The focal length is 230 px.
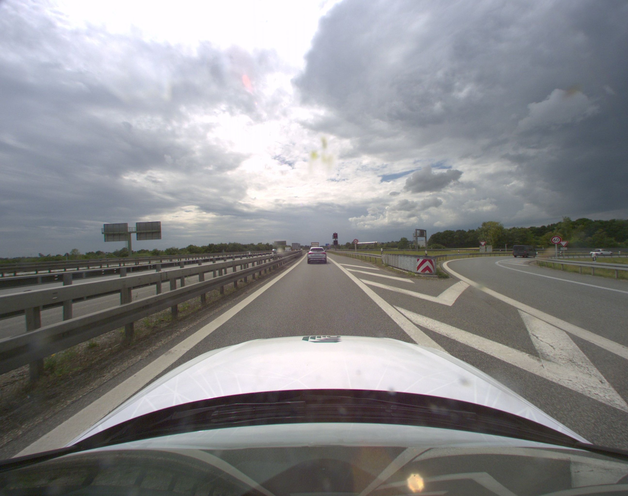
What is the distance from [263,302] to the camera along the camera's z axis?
22.1 ft

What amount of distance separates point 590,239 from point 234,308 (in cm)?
10811

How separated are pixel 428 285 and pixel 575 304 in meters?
3.98

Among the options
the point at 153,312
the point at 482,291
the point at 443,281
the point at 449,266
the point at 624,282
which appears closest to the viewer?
the point at 153,312

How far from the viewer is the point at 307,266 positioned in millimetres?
20142

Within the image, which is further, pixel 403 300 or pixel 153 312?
pixel 403 300

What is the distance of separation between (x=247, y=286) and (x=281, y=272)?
533 centimetres

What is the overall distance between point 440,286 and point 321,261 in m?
13.4

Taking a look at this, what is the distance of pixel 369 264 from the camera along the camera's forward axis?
21.2m

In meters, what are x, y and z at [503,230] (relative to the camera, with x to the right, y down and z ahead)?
(61.44, -5.10, 77.85)

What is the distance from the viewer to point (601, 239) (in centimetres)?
7018

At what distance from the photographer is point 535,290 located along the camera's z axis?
829 centimetres

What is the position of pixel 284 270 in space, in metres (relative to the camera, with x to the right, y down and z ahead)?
(-2.52, 1.74, 17.52)

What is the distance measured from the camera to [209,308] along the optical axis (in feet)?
20.8

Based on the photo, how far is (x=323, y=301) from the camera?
6.75 meters

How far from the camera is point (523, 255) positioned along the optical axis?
4306 cm

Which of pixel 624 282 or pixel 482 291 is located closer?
pixel 482 291

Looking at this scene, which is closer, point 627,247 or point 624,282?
point 624,282

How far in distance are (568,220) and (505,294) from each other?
98.3 metres

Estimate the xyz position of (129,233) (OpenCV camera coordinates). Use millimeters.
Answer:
(-44650, -3012, 55579)

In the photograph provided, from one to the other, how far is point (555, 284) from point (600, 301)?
3.82 metres

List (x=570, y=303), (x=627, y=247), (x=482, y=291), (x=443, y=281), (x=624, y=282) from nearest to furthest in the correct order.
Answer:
(x=570, y=303)
(x=482, y=291)
(x=443, y=281)
(x=624, y=282)
(x=627, y=247)

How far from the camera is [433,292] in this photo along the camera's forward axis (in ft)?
25.1
